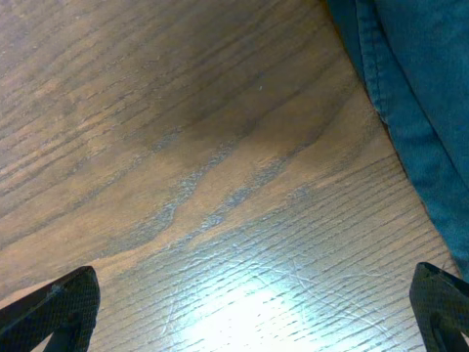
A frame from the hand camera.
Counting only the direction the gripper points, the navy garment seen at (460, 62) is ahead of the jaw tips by 92 millimetres.
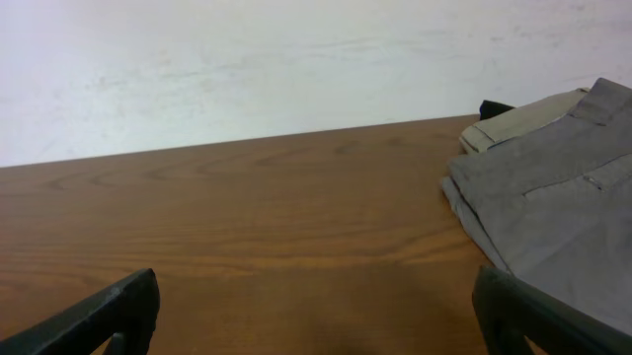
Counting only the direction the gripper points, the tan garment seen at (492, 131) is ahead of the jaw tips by 355 millimetres.
